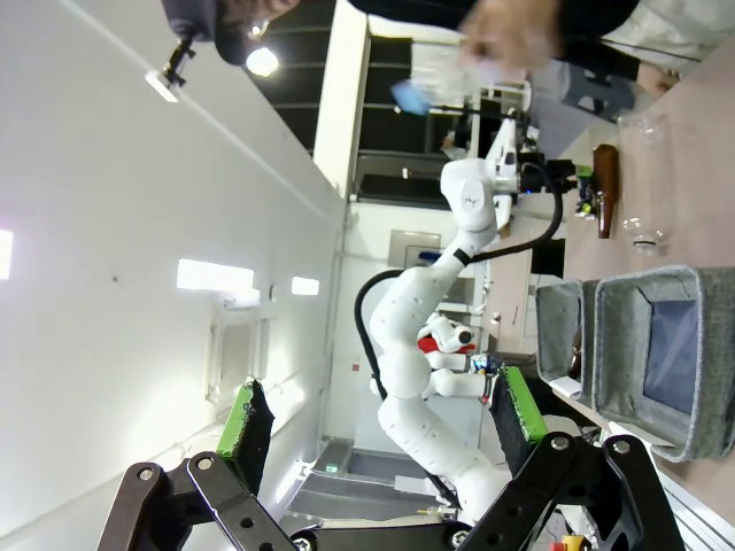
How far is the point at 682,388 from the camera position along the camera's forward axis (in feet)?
1.494

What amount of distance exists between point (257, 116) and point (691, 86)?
10.302ft

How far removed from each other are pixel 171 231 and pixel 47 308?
37.96 inches

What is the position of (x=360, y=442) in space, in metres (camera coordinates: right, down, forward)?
(-0.119, 2.313, 5.792)

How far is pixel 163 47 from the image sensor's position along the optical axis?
69.15 inches

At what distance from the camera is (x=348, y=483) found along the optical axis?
477.8 centimetres

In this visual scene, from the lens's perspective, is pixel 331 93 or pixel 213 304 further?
pixel 331 93

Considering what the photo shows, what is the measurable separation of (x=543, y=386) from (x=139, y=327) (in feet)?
6.649

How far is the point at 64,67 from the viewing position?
3.911 feet

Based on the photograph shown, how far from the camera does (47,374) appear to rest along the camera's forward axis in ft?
4.317

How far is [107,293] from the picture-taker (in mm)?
1689

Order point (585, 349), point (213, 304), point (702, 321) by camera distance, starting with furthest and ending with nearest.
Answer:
1. point (213, 304)
2. point (585, 349)
3. point (702, 321)

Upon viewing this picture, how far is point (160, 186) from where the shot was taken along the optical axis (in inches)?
79.49

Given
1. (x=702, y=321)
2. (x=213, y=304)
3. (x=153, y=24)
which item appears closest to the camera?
(x=702, y=321)

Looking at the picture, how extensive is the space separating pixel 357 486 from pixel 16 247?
15.161ft

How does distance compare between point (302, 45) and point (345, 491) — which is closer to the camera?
point (345, 491)

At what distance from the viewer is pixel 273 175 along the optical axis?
3.527m

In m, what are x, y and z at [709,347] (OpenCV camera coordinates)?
(0.352, 0.066, 0.326)

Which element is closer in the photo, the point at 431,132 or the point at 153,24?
the point at 153,24

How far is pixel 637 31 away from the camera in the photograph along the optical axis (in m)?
0.525

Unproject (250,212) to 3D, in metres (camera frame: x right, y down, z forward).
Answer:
(-0.924, -0.557, 3.178)

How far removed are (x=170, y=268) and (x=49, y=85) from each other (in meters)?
1.254

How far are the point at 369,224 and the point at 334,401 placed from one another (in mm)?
2666
